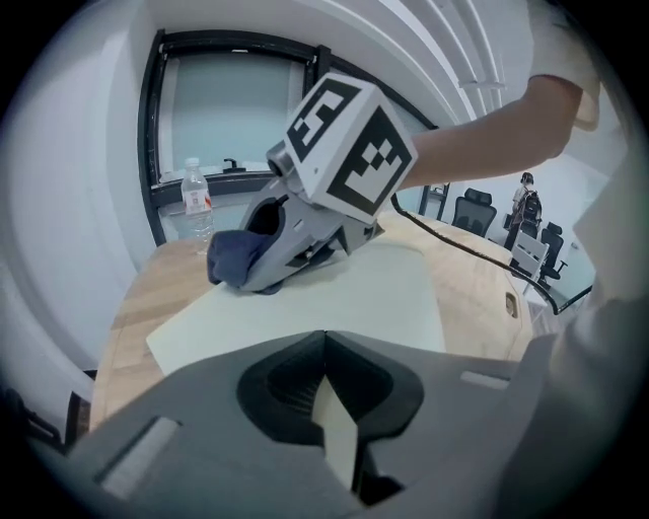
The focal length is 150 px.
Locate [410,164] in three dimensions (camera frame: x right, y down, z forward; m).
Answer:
(0.061, -0.064, 0.090)

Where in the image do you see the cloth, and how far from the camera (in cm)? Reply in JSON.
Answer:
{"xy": [230, 258], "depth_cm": 12.5}

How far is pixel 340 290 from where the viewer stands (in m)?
0.164

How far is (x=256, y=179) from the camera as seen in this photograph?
0.736m

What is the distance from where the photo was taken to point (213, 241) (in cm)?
12.5

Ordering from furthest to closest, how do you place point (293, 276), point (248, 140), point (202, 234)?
point (248, 140)
point (202, 234)
point (293, 276)

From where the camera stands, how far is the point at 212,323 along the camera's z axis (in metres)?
0.125

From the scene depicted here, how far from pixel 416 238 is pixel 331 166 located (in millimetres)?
557

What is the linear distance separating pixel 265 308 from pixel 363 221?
0.121m

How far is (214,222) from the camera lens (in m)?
0.743

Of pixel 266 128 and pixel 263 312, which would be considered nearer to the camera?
pixel 263 312

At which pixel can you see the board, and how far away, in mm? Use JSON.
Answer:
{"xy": [325, 309], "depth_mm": 144}

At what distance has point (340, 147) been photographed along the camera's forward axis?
0.202ft

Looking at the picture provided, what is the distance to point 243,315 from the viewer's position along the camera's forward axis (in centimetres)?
13.4

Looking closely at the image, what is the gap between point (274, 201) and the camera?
140 millimetres

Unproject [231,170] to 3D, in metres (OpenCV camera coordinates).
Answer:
(-0.480, -0.444, 0.669)

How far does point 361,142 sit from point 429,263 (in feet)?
1.303

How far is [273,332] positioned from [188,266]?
1.031 ft

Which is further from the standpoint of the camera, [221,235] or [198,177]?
[198,177]
